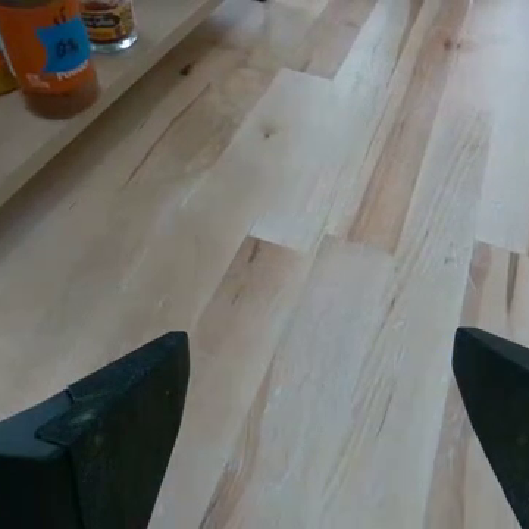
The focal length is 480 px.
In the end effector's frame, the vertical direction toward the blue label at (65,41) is up.
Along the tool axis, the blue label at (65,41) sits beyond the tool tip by 0.183 metres.
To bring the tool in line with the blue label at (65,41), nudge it left.
